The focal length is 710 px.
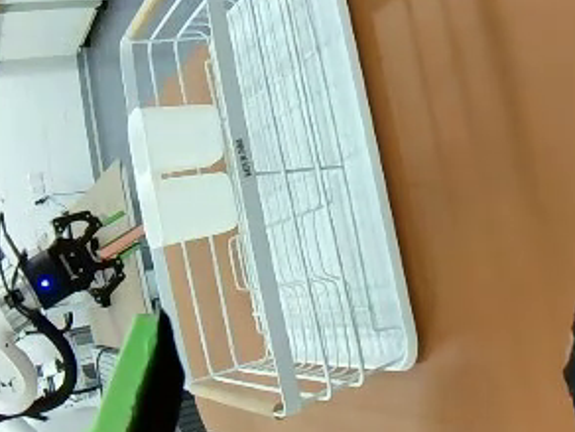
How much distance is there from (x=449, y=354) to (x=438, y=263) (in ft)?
0.262

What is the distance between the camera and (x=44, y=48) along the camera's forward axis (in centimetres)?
404.9

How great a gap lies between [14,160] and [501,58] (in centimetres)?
388.2

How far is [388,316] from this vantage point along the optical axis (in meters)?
0.662

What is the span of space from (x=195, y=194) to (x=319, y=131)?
0.549ft

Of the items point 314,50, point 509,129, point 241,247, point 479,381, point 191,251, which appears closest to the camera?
point 509,129

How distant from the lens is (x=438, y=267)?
0.594 meters

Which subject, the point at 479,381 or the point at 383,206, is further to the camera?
the point at 383,206

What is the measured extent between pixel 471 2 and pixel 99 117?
12.693 feet

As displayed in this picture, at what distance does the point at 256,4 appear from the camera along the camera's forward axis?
792 mm

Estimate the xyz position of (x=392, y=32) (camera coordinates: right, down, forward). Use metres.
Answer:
(0.091, -0.161, 0.610)

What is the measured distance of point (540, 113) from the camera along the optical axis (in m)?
0.464

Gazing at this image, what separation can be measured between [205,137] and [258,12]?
155mm

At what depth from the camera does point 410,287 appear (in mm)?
636

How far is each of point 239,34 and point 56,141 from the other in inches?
138.01

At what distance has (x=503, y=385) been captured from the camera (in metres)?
0.534

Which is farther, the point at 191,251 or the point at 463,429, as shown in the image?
the point at 191,251

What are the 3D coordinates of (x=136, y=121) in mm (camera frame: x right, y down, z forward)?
(-176, -107, 812)

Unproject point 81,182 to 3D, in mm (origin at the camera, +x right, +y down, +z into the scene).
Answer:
(-1228, -183, 4129)

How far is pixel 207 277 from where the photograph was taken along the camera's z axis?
3.827 feet

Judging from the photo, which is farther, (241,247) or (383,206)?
(241,247)

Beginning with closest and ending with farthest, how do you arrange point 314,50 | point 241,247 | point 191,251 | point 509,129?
point 509,129 < point 314,50 < point 241,247 < point 191,251

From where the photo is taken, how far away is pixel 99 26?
4.172m
